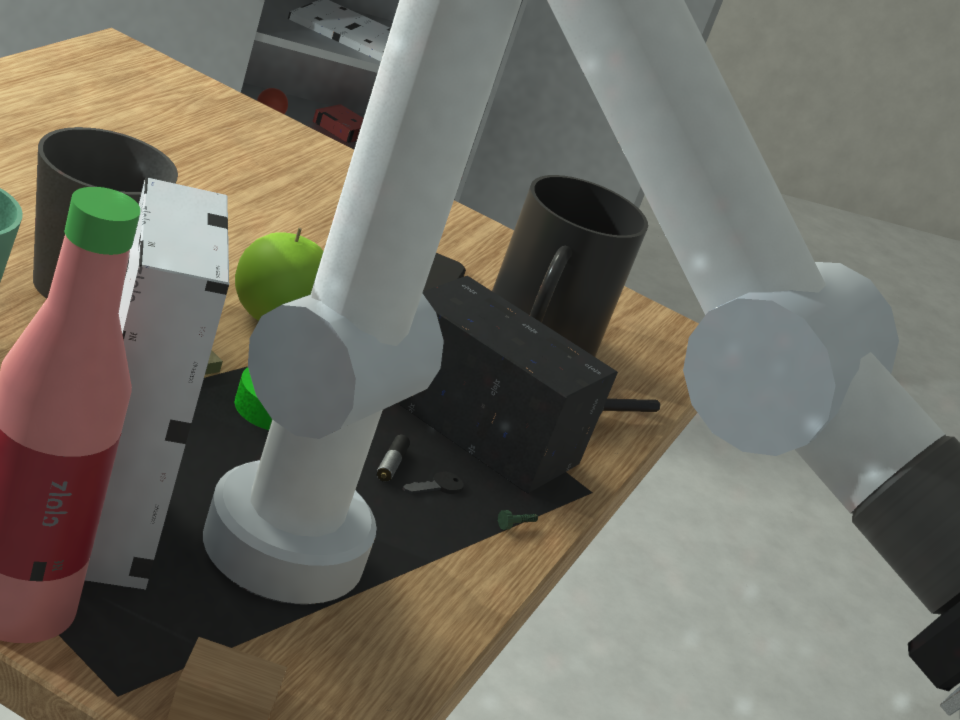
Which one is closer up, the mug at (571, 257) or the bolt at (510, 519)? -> The closer one is the bolt.
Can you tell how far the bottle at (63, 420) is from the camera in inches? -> That's 29.0 inches.
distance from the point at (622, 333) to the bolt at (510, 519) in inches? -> I'd say 12.9 inches.
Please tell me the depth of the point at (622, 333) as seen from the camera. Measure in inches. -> Looks like 51.1 inches.
